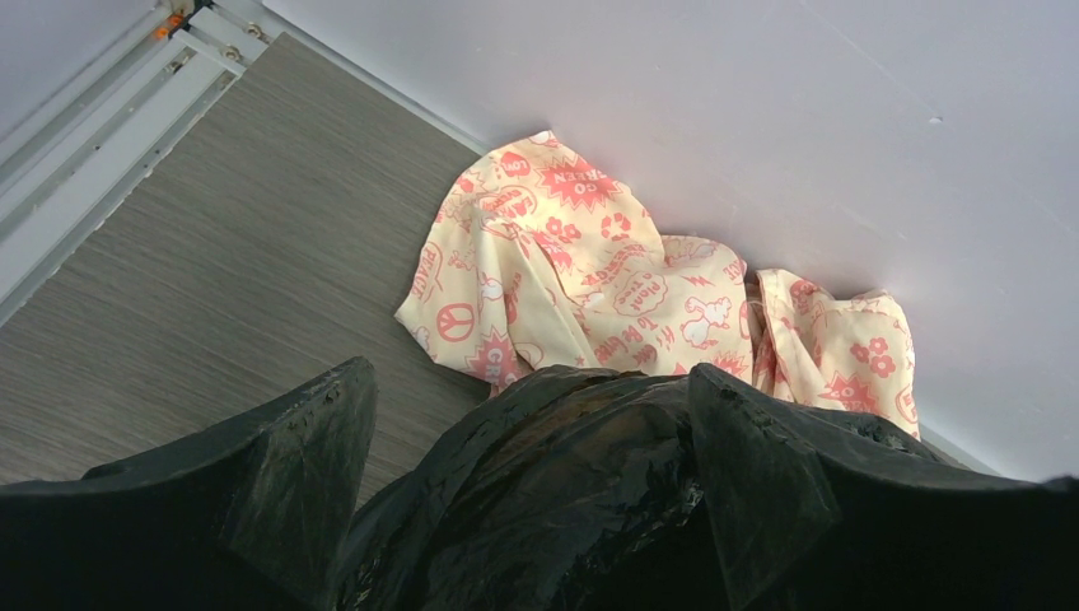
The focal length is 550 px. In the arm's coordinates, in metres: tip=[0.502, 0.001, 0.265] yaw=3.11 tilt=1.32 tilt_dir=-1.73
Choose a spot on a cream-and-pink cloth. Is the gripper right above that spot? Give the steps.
Cream-and-pink cloth: at (556, 285)
Going straight down, the gripper lands at: (364, 476)
Error right in the picture ≈ 0.108 m
Error up in the picture ≈ 0.130 m
Picture right, in the arm's axes = (cos(yaw), sin(yaw)) = (cos(3.11), sin(3.11)) = (-1.000, 0.032)
Picture up, in the arm's axes = (-sin(yaw), cos(yaw)) = (-0.032, -1.000)
Move = error right × picture right + error up × picture up = 0.108 × (-1.000, 0.032) + 0.130 × (-0.032, -1.000) = (-0.112, -0.127) m
Goal = tip + move = (0.502, 0.001) + (-0.112, -0.127) = (0.390, -0.126) m
Length of the move = √((-0.112)² + (-0.127)²) = 0.169 m
Lined up (within 0.02 m)? 0.169 ≥ 0.02, so no
